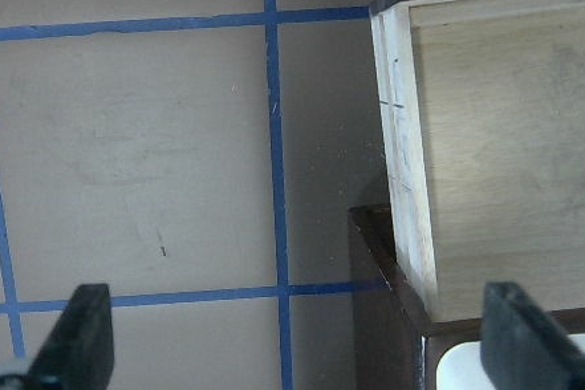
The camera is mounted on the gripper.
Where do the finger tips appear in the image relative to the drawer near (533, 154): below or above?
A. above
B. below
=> B. below
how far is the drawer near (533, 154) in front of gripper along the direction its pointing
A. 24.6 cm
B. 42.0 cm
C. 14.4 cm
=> A. 24.6 cm
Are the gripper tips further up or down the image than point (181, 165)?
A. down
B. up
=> A. down
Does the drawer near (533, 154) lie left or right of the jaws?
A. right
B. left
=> A. right
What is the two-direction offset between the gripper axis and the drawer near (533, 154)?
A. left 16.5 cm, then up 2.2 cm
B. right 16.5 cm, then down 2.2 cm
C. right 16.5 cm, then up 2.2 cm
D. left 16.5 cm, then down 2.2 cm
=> B. right 16.5 cm, then down 2.2 cm
